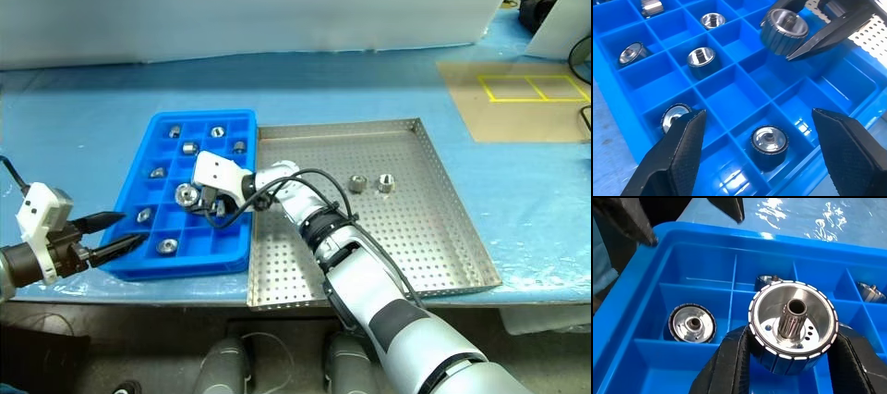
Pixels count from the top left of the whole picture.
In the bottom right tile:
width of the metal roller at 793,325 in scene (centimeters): 3
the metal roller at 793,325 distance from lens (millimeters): 83
